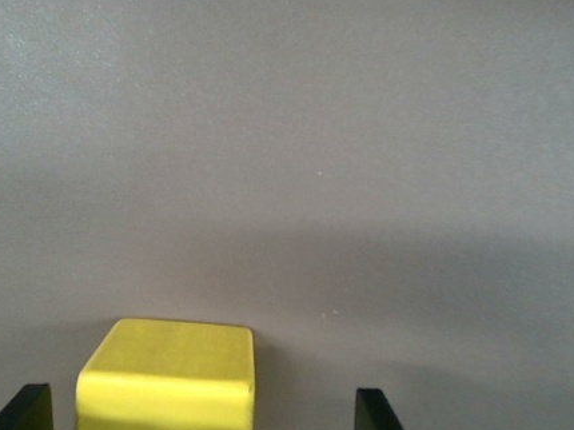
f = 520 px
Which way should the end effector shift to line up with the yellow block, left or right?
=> For the yellow block, it's left.
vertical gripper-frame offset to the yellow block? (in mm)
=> You need 15 millimetres up.
